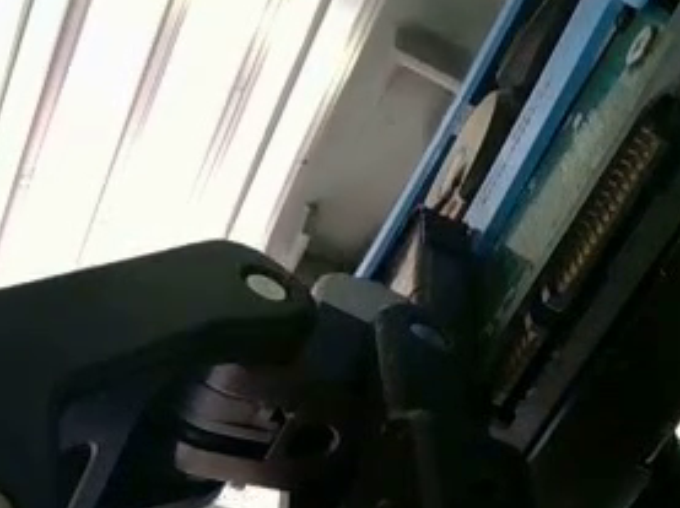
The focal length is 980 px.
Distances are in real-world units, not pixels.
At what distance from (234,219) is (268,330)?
40.4 centimetres

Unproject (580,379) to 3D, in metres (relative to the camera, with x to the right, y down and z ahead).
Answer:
(0.029, 0.015, 0.113)

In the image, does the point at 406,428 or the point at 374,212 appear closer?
the point at 406,428

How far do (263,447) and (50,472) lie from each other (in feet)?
0.142

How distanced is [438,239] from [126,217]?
0.374 meters

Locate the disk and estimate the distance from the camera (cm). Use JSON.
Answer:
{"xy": [622, 160], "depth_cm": 11.1}

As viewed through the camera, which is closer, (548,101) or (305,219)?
(548,101)

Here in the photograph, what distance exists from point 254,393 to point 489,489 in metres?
0.032

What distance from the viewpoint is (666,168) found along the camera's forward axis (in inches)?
4.14

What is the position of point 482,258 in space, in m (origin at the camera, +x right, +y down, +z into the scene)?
(0.023, 0.001, 0.154)

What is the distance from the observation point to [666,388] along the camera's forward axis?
4.39 inches

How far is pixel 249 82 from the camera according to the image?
480 mm

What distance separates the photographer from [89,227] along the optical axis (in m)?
0.514

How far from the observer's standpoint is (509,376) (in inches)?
4.68

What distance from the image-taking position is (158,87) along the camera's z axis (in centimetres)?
48.5

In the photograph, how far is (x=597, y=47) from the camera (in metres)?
0.145

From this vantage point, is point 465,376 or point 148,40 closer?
point 465,376

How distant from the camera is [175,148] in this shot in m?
0.496
